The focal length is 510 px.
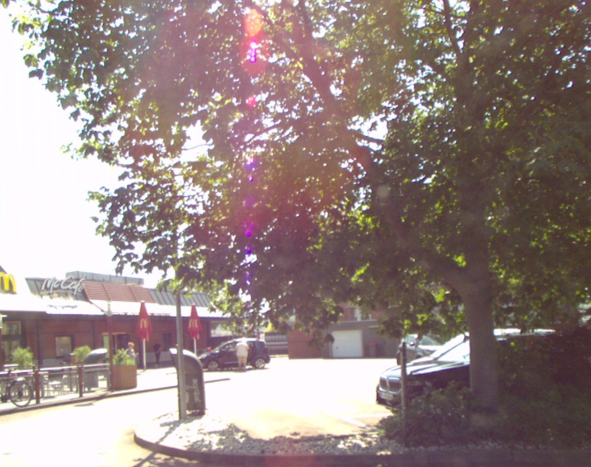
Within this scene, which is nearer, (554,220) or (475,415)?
(475,415)

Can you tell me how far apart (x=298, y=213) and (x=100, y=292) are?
24.9 meters

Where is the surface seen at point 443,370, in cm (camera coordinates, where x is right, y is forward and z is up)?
(278, 968, -262)

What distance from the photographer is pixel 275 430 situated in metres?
9.66

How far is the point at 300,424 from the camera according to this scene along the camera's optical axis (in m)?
10.3

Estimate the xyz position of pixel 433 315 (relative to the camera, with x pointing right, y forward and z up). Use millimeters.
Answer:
(2293, 8814, -1423)

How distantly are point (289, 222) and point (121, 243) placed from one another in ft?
9.93

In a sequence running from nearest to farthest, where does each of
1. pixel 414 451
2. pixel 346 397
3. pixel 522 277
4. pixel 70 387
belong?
pixel 414 451, pixel 522 277, pixel 346 397, pixel 70 387

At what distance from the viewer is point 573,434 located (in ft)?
22.6

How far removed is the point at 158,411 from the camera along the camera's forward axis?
40.4 feet

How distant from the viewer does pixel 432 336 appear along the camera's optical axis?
372 inches

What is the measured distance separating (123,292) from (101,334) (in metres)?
3.18

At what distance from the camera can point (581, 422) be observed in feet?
23.3

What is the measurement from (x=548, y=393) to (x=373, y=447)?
2807 mm

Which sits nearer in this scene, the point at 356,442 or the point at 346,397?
the point at 356,442

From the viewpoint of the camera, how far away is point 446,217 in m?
8.17

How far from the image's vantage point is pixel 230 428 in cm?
933

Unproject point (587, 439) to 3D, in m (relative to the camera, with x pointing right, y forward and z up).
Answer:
(3.96, 6.94, -2.81)

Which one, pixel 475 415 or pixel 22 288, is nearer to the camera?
pixel 475 415

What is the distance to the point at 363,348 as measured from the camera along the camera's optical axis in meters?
38.0

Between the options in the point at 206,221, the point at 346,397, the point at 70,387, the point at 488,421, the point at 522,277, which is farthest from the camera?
the point at 70,387

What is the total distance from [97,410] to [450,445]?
31.6ft

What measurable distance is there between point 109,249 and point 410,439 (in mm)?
5281
